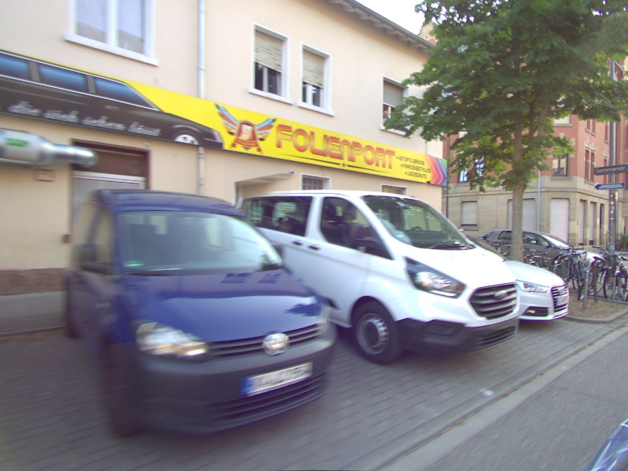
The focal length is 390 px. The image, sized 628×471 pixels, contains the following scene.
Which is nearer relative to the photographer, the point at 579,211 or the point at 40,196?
the point at 40,196

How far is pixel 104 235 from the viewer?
4.72 metres

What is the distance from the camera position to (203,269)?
3341 mm

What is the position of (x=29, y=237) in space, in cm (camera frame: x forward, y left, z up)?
(693, 499, -3)

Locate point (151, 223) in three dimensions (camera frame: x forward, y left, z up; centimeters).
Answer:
(516, 213, 15)

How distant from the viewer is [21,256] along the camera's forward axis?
686 cm

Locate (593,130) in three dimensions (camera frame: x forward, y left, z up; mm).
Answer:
(28529, -20812, 7530)

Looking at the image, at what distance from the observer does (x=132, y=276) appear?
9.48 ft

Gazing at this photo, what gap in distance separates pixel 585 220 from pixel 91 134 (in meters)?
32.3

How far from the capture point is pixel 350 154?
11.7 meters

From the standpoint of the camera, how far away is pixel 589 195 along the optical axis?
28.4 meters

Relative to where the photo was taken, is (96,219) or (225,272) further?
(96,219)

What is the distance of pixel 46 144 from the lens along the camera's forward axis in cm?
664

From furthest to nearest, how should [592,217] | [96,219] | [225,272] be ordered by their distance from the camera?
1. [592,217]
2. [96,219]
3. [225,272]

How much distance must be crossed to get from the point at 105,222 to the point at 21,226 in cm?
338

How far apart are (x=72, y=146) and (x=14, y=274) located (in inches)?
90.9

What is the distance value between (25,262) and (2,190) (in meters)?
1.24

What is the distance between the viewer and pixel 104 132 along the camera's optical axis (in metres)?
7.65

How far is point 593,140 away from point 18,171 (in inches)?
1358

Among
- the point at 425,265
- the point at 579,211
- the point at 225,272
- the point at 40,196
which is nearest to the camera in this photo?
the point at 225,272

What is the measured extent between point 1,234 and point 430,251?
7.02 meters

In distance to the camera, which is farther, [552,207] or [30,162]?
[552,207]

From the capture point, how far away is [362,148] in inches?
476
